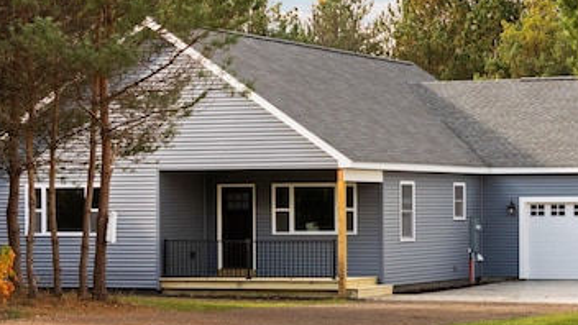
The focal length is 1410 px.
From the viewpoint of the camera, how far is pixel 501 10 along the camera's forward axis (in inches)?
2491

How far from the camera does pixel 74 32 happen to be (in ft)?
78.2

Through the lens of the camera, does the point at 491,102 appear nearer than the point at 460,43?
Yes

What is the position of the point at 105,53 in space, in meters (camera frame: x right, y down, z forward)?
(-2.88, -1.72, 22.31)

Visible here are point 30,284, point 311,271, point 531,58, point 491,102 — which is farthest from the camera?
point 531,58

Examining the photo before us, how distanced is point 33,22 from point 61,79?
112 cm

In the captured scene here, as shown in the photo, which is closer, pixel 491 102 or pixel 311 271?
pixel 311 271

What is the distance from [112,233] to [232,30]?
7250mm

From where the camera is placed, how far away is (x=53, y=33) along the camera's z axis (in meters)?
21.7

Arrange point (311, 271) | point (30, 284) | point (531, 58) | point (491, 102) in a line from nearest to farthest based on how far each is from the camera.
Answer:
point (30, 284) < point (311, 271) < point (491, 102) < point (531, 58)

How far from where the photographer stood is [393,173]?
28.7 meters

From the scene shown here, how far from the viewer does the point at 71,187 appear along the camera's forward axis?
30.2 meters

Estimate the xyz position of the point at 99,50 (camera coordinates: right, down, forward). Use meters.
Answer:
(-3.05, -1.82, 22.86)

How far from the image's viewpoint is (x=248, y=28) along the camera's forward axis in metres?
53.2

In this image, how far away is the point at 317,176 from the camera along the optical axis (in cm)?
2961

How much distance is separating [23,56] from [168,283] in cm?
765

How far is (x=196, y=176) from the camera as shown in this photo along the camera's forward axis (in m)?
30.7

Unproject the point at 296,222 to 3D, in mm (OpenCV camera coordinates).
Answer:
(159, 1269, 29864)

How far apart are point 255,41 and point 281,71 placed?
177 cm

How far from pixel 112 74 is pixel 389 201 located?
7.36m

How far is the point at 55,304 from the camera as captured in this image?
2402cm

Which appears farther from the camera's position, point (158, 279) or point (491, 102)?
point (491, 102)

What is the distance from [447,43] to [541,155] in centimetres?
2975
